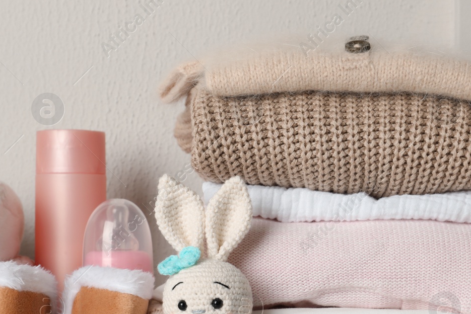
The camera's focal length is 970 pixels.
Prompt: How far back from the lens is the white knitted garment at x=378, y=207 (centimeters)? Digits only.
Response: 81.0

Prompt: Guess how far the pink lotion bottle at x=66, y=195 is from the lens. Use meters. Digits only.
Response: 0.876

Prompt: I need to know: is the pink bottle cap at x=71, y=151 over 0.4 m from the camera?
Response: Yes

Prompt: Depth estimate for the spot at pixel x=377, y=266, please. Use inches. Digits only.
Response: 30.8

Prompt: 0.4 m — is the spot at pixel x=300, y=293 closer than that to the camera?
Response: No

